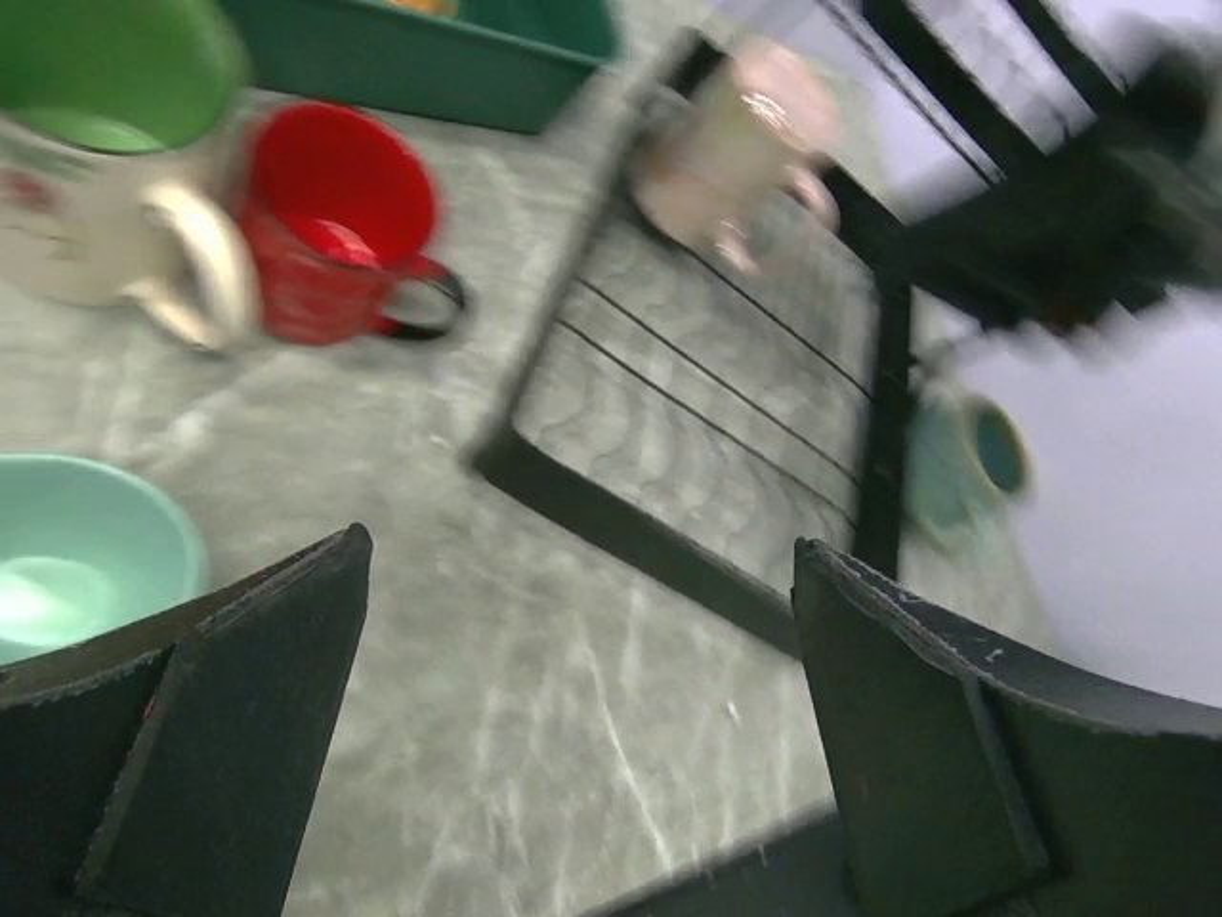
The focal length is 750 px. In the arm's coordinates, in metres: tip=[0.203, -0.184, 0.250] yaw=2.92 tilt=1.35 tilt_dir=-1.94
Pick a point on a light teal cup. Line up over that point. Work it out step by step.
Light teal cup: at (79, 564)
Where the gripper would land: (280, 681)
Offset right in the picture ≈ -0.086 m
Offset up in the picture ≈ 0.033 m
Picture right, in the arm's axes = (cos(yaw), sin(yaw)) = (cos(2.92), sin(2.92)) = (-0.976, 0.220)
Picture up, in the arm's axes = (-sin(yaw), cos(yaw)) = (-0.220, -0.976)
Move = offset right × picture right + offset up × picture up = -0.086 × (-0.976, 0.220) + 0.033 × (-0.220, -0.976) = (0.077, -0.051) m
Goal = tip + move = (0.203, -0.184) + (0.077, -0.051) = (0.280, -0.235) m
Length of the move = √(0.077² + (-0.051)²) = 0.092 m
Lined up to begin with (within 0.02 m)? 0.092 ≥ 0.02, so no
